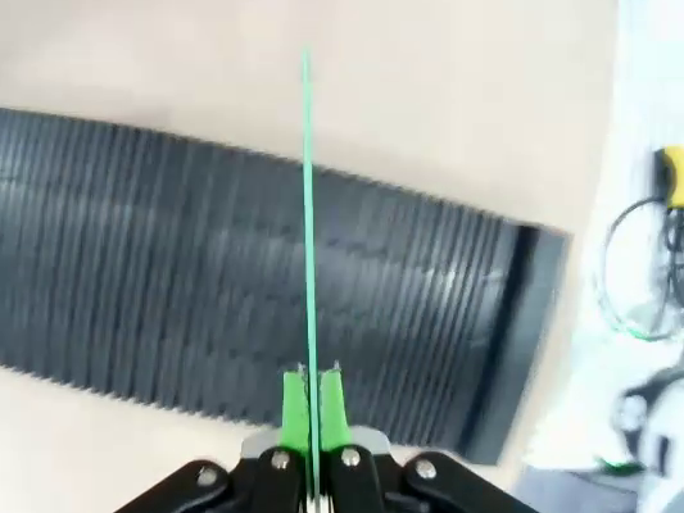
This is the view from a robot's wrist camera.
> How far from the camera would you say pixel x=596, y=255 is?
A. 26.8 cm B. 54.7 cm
B
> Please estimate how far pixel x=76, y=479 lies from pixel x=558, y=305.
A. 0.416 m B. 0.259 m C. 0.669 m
A
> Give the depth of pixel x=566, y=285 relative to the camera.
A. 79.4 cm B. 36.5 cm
B
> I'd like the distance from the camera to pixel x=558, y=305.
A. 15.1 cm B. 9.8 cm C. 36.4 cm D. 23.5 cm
C
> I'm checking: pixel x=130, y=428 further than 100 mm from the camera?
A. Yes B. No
A
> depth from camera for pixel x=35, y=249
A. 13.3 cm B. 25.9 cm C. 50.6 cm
B
